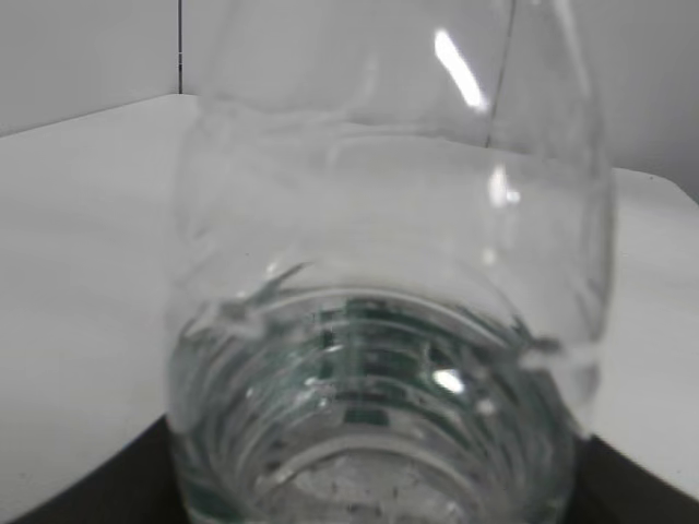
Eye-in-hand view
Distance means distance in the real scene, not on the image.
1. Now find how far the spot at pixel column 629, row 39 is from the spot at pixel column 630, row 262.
Roughly 11.5 in.
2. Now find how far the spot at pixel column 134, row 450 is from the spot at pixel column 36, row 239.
Roughly 10.3 in.
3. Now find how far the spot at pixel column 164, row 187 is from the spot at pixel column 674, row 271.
Roughly 14.4 in.
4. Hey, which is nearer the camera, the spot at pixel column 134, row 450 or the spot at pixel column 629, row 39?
The spot at pixel column 134, row 450.
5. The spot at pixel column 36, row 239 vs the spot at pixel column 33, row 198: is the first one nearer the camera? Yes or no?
Yes.
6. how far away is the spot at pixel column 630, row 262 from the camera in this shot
Roughly 14.6 in.
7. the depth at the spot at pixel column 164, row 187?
Roughly 15.9 in.
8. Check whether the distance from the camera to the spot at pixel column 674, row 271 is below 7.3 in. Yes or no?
No.
